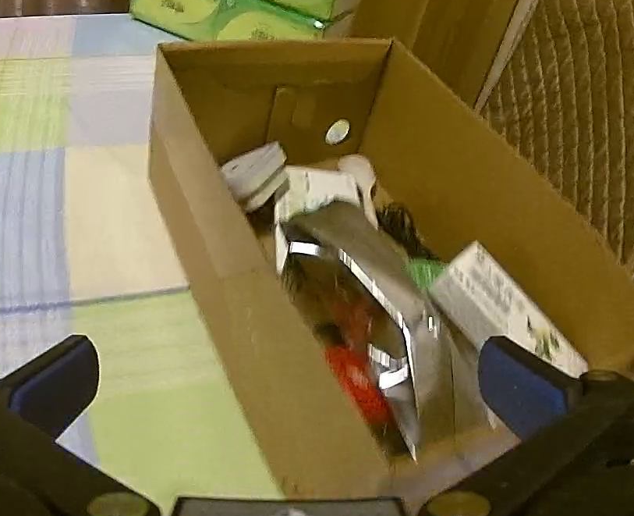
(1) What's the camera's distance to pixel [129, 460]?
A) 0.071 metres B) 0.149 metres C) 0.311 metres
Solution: C) 0.311 metres
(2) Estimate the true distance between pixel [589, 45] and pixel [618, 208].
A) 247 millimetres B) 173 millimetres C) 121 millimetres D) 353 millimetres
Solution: A) 247 millimetres
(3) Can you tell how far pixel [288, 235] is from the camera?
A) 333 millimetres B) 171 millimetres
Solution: A) 333 millimetres
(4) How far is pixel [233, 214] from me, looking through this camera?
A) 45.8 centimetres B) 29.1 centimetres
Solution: B) 29.1 centimetres
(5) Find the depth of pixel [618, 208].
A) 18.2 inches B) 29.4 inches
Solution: B) 29.4 inches
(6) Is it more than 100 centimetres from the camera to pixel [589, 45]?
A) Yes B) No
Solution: B) No
